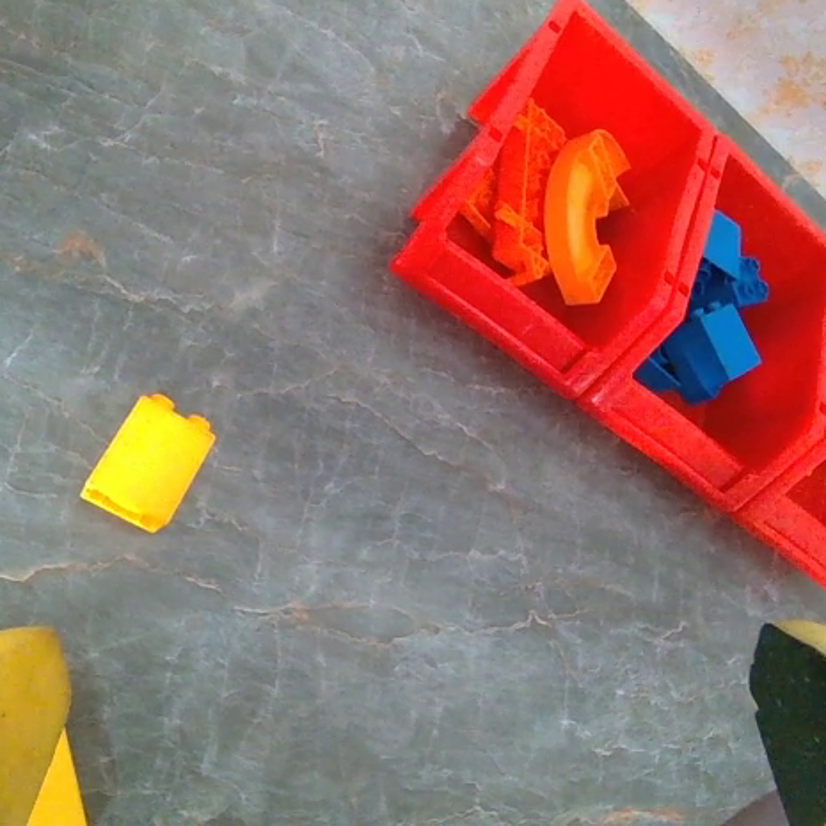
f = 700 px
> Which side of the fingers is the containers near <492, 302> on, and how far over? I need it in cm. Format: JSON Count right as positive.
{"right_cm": 4.2}
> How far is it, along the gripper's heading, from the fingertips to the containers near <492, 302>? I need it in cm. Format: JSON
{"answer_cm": 26.0}
